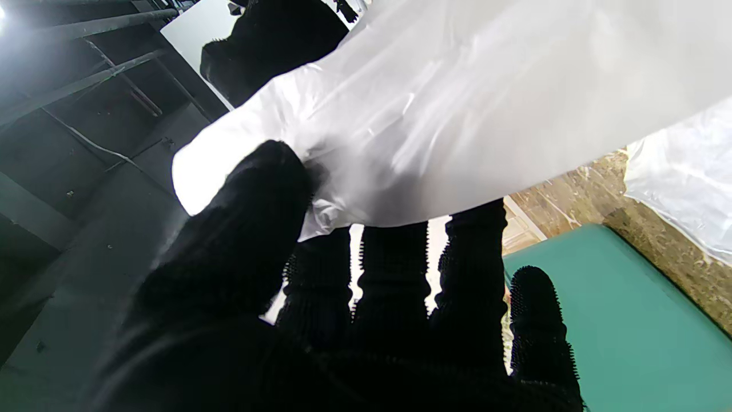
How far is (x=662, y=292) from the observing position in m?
0.320

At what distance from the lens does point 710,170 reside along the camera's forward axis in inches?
8.45

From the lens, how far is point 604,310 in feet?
1.093

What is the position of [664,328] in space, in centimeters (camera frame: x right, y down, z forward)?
(28.8, 11.5, 30.0)

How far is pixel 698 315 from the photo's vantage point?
294mm

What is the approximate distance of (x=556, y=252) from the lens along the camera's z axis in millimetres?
404

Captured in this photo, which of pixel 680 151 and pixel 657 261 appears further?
pixel 657 261

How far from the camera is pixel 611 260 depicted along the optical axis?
36.3 cm

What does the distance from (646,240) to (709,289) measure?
70 mm

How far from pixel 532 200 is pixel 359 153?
0.629 m

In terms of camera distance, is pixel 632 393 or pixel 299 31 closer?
pixel 299 31

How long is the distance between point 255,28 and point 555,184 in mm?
474

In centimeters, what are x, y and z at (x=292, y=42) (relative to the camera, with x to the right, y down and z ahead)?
(-4.6, -10.0, 18.4)

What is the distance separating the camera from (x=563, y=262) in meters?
0.387

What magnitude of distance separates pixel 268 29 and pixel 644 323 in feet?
1.376

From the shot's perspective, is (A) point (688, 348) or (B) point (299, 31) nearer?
(B) point (299, 31)

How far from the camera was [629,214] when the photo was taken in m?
0.338
